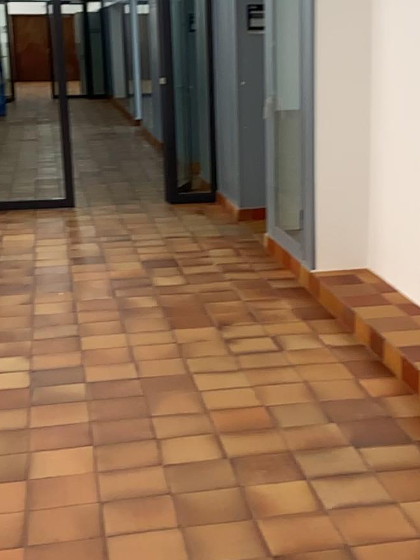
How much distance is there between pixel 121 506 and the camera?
11.6ft

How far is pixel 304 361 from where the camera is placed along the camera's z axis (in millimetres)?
4969

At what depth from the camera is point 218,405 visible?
444 cm

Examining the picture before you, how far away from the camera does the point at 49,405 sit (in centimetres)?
449
